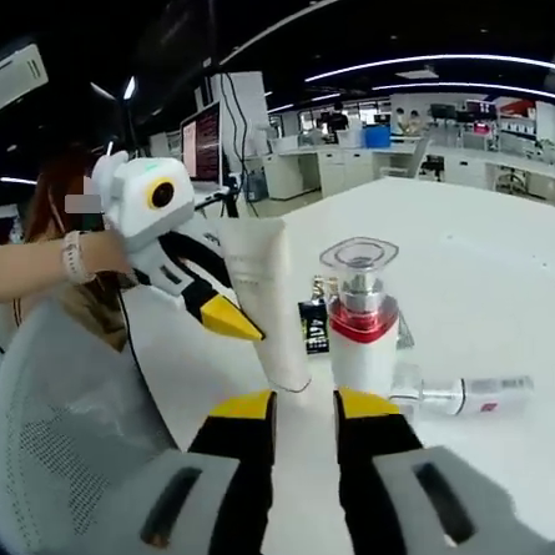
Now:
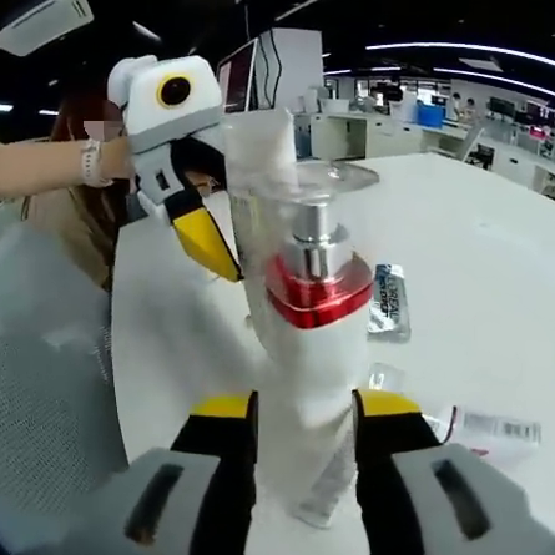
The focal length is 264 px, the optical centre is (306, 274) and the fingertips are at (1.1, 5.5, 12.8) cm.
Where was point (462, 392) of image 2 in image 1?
[464, 367]
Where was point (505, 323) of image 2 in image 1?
[485, 312]
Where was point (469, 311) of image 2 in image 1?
[454, 310]
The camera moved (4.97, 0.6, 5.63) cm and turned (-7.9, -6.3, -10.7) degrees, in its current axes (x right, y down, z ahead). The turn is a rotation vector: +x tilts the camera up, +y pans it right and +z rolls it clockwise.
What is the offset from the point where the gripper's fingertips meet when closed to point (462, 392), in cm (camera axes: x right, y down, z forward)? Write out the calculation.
Same point in image 1: (464, 367)
Lens distortion: too large to triangulate
Depth by eye ≈ 17.4 cm
Right of the camera ≈ 12.8 cm
Down from the camera ≈ 9.7 cm
Offset = (right, down, depth) - fingertips = (12.8, 9.7, 17.4) - (1.1, 5.5, 12.8) = (11.7, 4.2, 4.6) cm
Would closing now pinch that exact spot? no
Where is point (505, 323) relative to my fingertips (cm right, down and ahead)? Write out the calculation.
Same point in image 1: (485, 312)
Lens distortion: too large to triangulate
Depth by eye ≈ 22.4 cm
Right of the camera ≈ 21.8 cm
Down from the camera ≈ 5.4 cm
Offset = (right, down, depth) - fingertips = (21.8, 5.4, 22.4) - (1.1, 5.5, 12.8) = (20.7, -0.1, 9.6) cm
Would closing now pinch that exact spot? no
